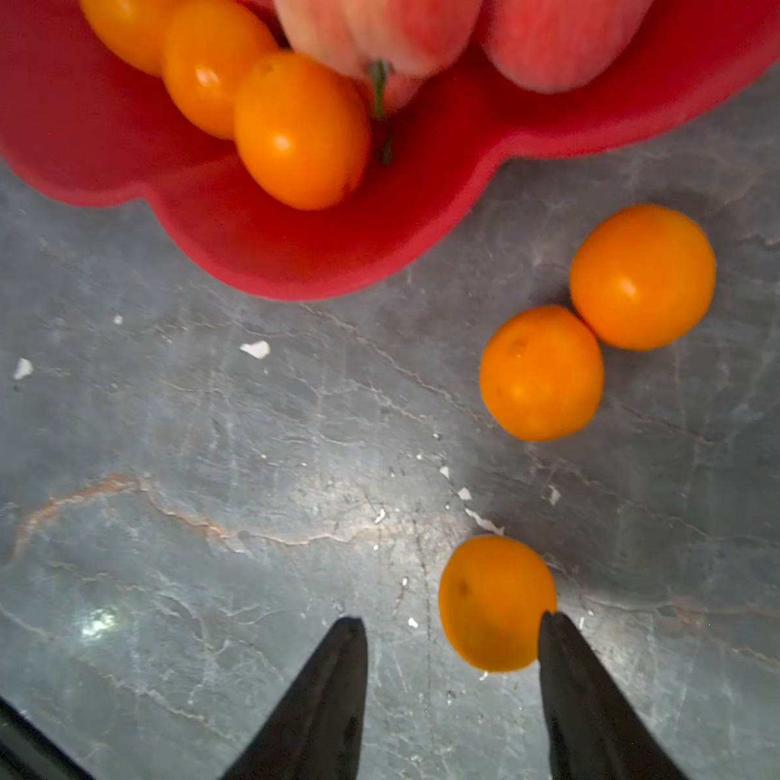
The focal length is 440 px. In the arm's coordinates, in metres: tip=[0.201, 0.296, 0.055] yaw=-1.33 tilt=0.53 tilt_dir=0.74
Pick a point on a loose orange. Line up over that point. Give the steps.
Loose orange: pixel (492, 593)
Going straight down, the gripper lands at: (464, 598)
Error right in the image ~ 0.008 m
Error up in the image ~ 0.001 m
Image right, in the arm's axes = (cos(yaw), sin(yaw)) = (cos(-1.33), sin(-1.33)) = (0.238, -0.971)
Image up, in the arm's axes = (-sin(yaw), cos(yaw)) = (0.971, 0.238)
Move = error right * image right + error up * image up = 0.008 * (0.238, -0.971) + 0.001 * (0.971, 0.238) = (0.003, -0.008) m
New position = tip + move = (0.201, 0.296) + (0.003, -0.008) = (0.204, 0.288) m
Length of the move = sqrt(0.003**2 + (-0.008)**2) = 0.009 m
Lined up before the move (within 0.02 m)? 0.009 < 0.02, so yes
